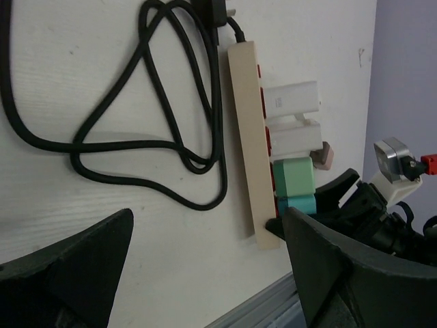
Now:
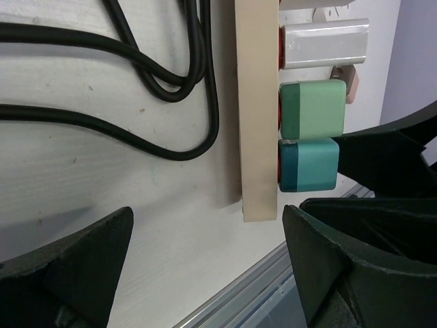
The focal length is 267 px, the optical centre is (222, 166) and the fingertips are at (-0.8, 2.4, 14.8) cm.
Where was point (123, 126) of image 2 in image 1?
[169, 187]
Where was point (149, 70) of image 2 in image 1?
[187, 155]
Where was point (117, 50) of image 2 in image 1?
[171, 147]
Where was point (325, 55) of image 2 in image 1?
[295, 147]
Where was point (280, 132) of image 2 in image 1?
[275, 192]
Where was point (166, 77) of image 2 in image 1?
[197, 159]
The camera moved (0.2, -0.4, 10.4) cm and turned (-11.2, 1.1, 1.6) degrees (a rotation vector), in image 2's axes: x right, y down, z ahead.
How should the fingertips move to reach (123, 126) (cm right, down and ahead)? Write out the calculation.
Match in image 1: (169, 187)
Lens distortion: small
With the camera's turn undone = (169, 187) rotated by (11.2, -1.1, -1.6) degrees = (163, 136)
Disparity in x = 163 − 123 = 40 px
Pixels from centre = 163 − 222 = -59 px
Depth = (focal length × move right − pixels from centre × move ahead) ÷ disparity = (267 × 0.2 − (-59) × 10.4) ÷ 40 = (53.4 − (-613.6)) ÷ 40 = 667 ÷ 40 = 16.7 cm
Right of the camera = (x − centre x) × depth ÷ focal length = (123 − 222) × 16.7 ÷ 267 = -6.2 cm
Down from the camera = (y − centre y) × depth ÷ focal length = (126 − 166) × 16.7 ÷ 267 = -2.5 cm
From the fingertips = (right, down, depth) − fingertips = (-6.2, -2.5, 16.7) − (-0.8, 2.4, 14.8) = (-5.4, -4.9, 1.9) cm
Between the fingers? no
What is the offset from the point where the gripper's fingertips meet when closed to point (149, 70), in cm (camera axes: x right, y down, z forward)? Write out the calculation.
Match in image 1: (187, 155)
Lens distortion: small
With the camera's turn undone = (187, 155) rotated by (11.2, -1.1, -1.6) degrees = (180, 103)
Disparity in y = 103 − 70 = 33 px
Pixels from centre = 103 − 166 = -63 px
Depth = (focal length × move down − pixels from centre × move ahead) ÷ disparity = (267 × (-0.4) − (-63) × 10.4) ÷ 33 = (-106.8 − (-655.2)) ÷ 33 = 548.4 ÷ 33 = 16.6 cm
Right of the camera = (x − centre x) × depth ÷ focal length = (149 − 222) × 16.6 ÷ 267 = -4.5 cm
Down from the camera = (y − centre y) × depth ÷ focal length = (70 − 166) × 16.6 ÷ 267 = -6.0 cm
From the fingertips = (right, down, depth) − fingertips = (-4.5, -6.0, 16.6) − (-0.8, 2.4, 14.8) = (-3.7, -8.4, 1.8) cm
Between the fingers? no
